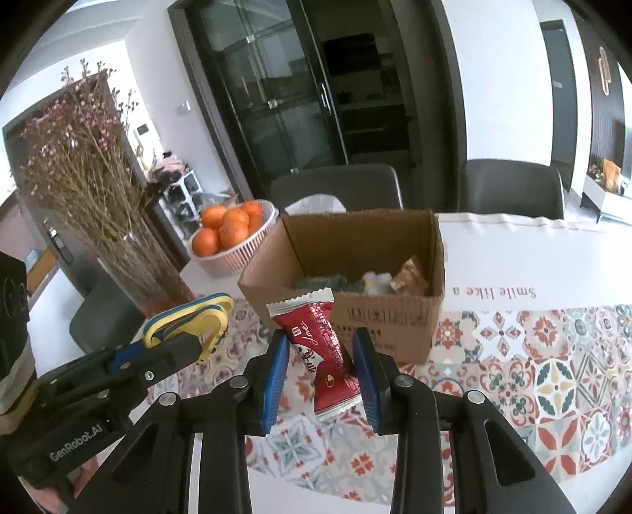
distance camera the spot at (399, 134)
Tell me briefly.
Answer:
It's 260.5 centimetres away.
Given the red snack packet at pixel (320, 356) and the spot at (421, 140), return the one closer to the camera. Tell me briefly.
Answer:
Should be the red snack packet at pixel (320, 356).
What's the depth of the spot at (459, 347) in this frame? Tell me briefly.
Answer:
The camera is 30.0 centimetres from the spot at (459, 347).
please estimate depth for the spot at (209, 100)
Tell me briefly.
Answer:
Approximately 122.4 centimetres.
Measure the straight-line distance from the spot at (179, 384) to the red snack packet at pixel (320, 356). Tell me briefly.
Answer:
About 40.5 centimetres apart.
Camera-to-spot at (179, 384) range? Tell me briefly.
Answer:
Looks like 36.7 centimetres.
